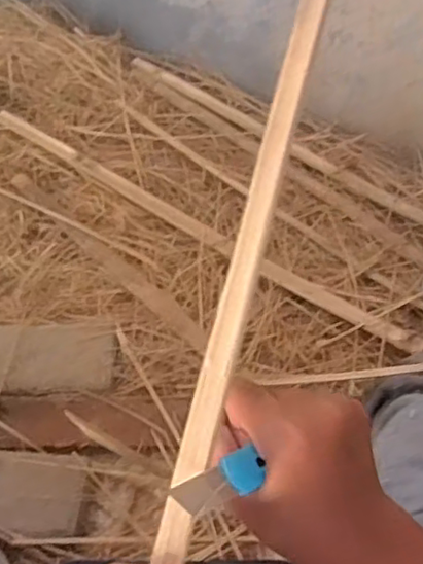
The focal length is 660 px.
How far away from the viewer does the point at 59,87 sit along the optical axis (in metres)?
1.21

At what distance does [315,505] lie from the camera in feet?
1.15

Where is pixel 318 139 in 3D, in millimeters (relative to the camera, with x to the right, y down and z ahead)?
(192, -255, 1179)

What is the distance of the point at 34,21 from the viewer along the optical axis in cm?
120.1

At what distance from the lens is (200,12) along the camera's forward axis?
120.6 centimetres

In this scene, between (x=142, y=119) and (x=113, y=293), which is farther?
(x=142, y=119)

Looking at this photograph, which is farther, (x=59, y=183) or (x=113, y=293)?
(x=59, y=183)

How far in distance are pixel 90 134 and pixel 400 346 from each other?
0.64m

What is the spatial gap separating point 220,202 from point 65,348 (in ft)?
1.17

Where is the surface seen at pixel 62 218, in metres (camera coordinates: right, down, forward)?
(-0.231, -0.099, 1.034)

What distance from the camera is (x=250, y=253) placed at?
347 millimetres

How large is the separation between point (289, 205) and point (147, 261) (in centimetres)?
25.8

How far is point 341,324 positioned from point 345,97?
43.7 cm

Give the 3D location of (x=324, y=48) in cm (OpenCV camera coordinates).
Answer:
(19.1, -39.4, 111.2)

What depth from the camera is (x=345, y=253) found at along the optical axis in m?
1.02

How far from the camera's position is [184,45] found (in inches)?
50.07

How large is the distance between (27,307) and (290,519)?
69.1cm

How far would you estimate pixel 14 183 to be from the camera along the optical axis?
1.08 metres

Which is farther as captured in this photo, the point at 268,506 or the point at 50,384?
the point at 50,384

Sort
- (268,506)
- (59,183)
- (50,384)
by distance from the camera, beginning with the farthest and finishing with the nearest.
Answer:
(59,183), (50,384), (268,506)

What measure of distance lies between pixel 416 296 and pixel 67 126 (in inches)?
26.24

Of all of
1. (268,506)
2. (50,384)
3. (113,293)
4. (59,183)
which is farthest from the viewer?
(59,183)

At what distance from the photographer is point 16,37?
1220 millimetres
